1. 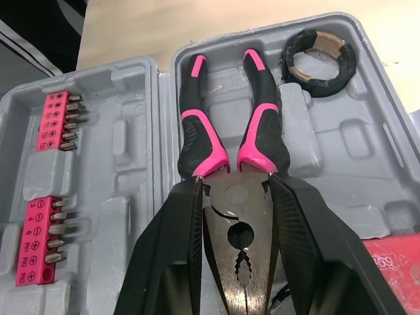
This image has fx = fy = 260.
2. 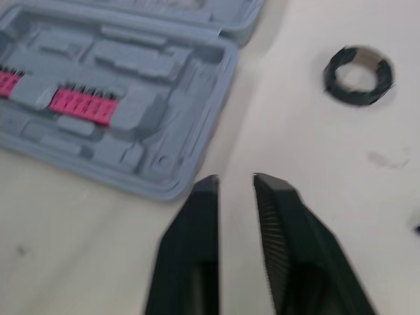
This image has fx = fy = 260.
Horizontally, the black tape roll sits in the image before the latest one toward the right.
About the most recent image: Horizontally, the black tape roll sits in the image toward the right.
